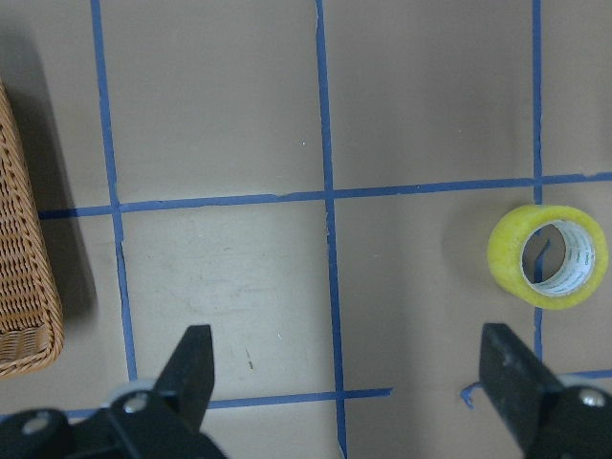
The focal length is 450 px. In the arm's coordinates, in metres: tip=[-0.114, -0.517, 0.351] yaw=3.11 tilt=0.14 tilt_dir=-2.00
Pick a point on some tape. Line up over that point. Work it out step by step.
Tape: at (579, 276)
Spot straight below the gripper: (314, 239)
Offset right in the picture ≈ 0.288 m
Offset up in the picture ≈ -0.045 m
Picture right, in the arm's axes = (cos(yaw), sin(yaw)) = (cos(3.11), sin(3.11)) = (-1.000, 0.032)
Picture up, in the arm's axes = (-sin(yaw), cos(yaw)) = (-0.032, -1.000)
Move = offset right * picture right + offset up * picture up = 0.288 * (-1.000, 0.032) + (-0.045) * (-0.032, -1.000) = (-0.287, 0.054) m
New position = tip + move = (-0.114, -0.517) + (-0.287, 0.054) = (-0.401, -0.463) m
Length of the move = sqrt((-0.287)^2 + 0.054^2) = 0.292 m
Lined up before the move (within 0.02 m)? 0.292 >= 0.02, so no
